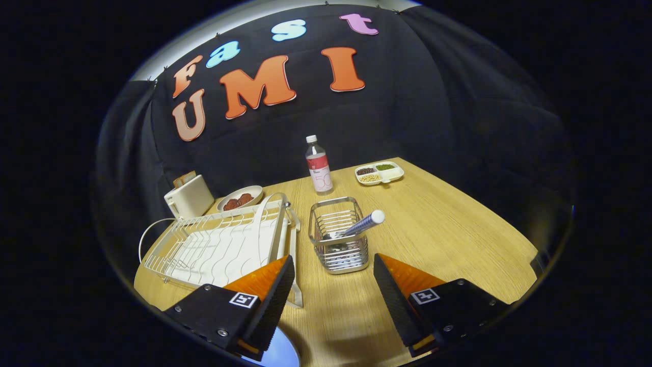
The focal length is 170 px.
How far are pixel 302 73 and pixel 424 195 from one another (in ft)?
2.307

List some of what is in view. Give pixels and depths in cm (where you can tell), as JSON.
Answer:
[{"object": "white toaster", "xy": [188, 196], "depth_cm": 45.5}, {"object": "pale blue plate", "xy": [277, 352]}, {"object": "spoon", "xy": [362, 224]}, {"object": "white wire dish rack", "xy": [214, 244]}, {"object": "clear bottle", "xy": [319, 165]}, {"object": "metal wire basket", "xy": [351, 255]}]

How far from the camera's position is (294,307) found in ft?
0.579

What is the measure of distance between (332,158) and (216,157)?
23.05 inches

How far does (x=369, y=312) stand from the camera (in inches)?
5.99

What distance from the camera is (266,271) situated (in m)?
0.111

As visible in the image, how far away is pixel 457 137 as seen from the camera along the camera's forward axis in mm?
597

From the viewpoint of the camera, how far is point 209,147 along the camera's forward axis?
0.653 meters

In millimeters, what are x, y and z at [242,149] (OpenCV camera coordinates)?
(-409, -219, 680)

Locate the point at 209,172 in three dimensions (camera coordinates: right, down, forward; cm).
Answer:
(-64.9, -10.7, 71.6)

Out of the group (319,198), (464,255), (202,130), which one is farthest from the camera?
(202,130)

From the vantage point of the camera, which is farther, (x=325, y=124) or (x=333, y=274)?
(x=325, y=124)

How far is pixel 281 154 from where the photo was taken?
70.8 centimetres

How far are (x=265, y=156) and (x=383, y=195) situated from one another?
1.828 feet

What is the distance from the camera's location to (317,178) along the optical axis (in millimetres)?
456

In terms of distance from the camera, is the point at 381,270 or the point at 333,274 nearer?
the point at 381,270

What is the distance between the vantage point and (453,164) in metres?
0.697

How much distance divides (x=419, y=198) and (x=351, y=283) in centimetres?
28.3
